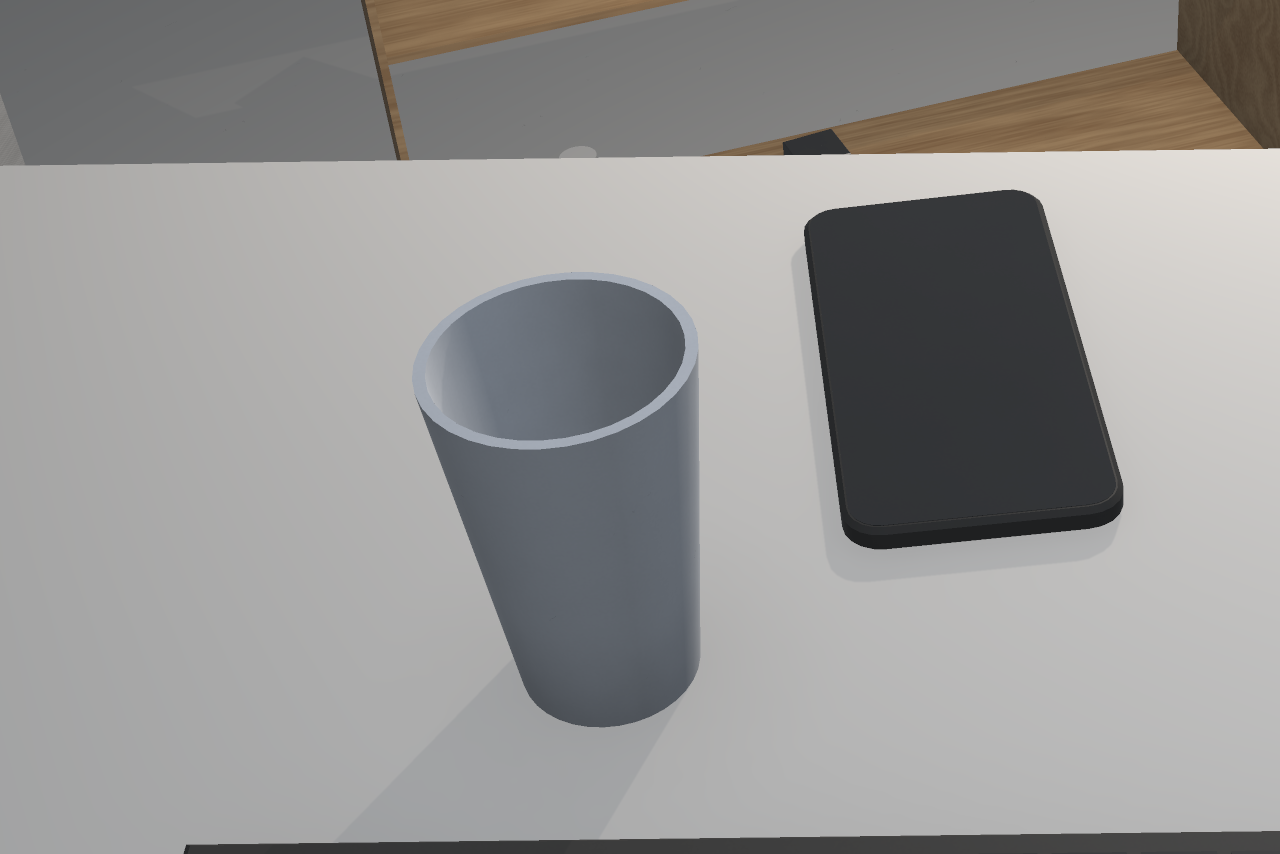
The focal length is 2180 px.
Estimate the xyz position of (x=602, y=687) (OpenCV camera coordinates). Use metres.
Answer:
(-0.009, 0.063, 0.531)

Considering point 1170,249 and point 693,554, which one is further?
point 1170,249

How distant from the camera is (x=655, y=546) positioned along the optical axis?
0.51m

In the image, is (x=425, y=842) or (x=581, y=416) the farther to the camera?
(x=581, y=416)

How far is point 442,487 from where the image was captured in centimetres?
62.2

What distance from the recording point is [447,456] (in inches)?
19.36

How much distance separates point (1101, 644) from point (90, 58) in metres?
1.84

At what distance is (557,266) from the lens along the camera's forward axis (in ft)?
2.30

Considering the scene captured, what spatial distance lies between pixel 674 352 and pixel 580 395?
3.7 centimetres

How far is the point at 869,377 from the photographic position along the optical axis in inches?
24.56

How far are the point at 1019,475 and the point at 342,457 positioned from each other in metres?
0.20

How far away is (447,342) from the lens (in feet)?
1.68

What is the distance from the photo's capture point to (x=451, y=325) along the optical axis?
0.51 metres

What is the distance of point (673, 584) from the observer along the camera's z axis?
1.702 ft

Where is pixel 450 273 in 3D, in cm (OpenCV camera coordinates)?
(-6.1, -5.0, 70.5)

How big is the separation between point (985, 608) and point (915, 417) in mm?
71

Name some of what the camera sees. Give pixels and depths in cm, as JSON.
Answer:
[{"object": "phone", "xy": [955, 374], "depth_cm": 62.0}]

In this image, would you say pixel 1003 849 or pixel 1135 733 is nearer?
pixel 1003 849
